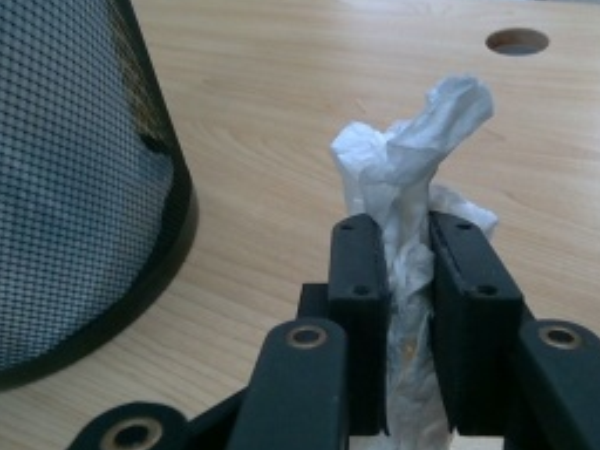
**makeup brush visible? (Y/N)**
N.

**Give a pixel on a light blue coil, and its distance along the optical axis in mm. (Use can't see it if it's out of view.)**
can't see it

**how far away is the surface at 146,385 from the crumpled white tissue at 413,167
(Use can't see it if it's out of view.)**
About 182mm.

